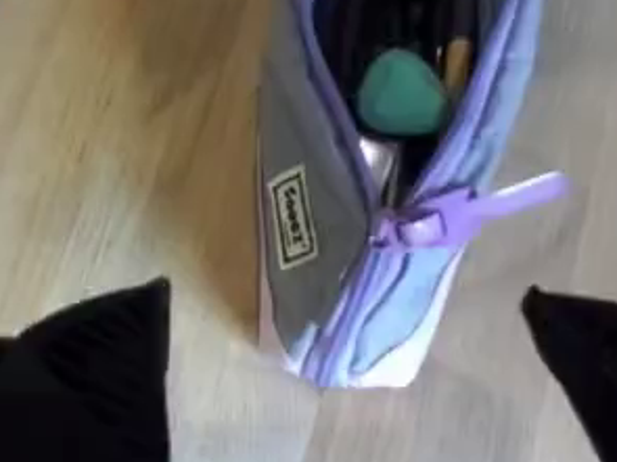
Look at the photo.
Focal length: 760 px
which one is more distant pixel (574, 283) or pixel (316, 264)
pixel (574, 283)

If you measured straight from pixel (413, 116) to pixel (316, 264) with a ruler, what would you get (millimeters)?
68

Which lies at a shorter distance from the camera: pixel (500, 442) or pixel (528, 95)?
pixel (500, 442)

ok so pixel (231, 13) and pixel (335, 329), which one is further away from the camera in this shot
pixel (231, 13)

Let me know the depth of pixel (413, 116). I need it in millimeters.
308

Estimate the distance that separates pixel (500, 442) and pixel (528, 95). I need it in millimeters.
168

